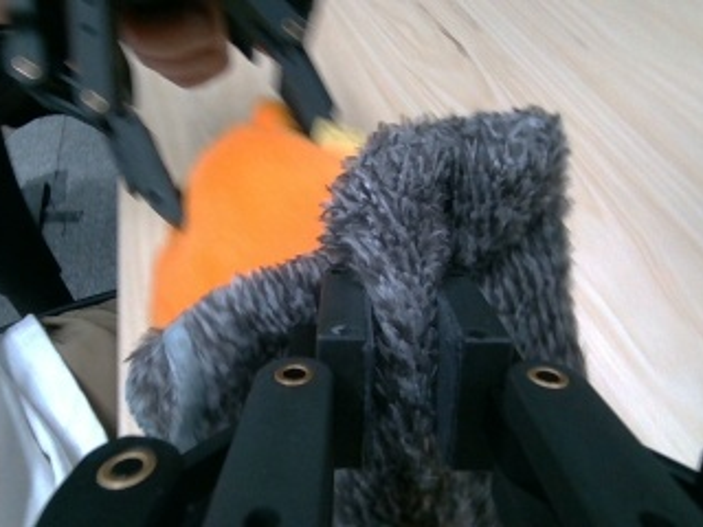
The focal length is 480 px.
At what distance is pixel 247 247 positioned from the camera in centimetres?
12.3

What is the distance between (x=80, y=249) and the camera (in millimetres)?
1228

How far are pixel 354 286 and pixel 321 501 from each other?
0.044m

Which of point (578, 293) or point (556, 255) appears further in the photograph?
point (578, 293)

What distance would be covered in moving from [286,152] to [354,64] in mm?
261

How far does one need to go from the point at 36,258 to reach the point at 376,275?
0.503m

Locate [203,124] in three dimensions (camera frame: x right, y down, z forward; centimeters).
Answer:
(-10.7, -10.1, 34.4)

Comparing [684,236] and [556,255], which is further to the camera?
[684,236]

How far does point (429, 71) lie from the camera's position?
0.353 meters

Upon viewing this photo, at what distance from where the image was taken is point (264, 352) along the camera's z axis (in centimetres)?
8.8

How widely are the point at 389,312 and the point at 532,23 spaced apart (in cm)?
37.9

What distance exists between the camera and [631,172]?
0.271 m

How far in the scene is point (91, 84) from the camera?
14.7cm

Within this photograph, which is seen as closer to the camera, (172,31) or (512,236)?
(512,236)

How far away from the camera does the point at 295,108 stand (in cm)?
16.1

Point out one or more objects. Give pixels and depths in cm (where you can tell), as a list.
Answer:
- grey cover (451, 209): 8.8 cm
- orange plush (244, 209)

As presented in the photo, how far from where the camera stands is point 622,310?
0.221 metres

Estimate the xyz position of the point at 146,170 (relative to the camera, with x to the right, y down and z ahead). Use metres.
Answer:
(-0.064, -0.029, 0.147)
